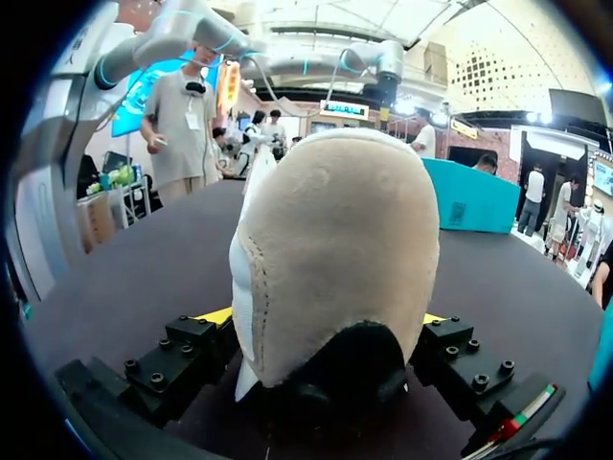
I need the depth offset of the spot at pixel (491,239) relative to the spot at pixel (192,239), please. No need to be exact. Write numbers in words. three inches
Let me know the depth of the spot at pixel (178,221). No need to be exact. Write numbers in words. twelve inches
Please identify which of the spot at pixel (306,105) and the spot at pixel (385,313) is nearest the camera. the spot at pixel (385,313)
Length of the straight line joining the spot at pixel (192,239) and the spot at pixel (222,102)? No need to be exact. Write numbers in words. one hundred ninety-two inches
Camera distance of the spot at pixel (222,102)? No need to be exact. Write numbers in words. one hundred thirty-six inches
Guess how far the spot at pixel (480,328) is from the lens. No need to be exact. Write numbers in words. five inches
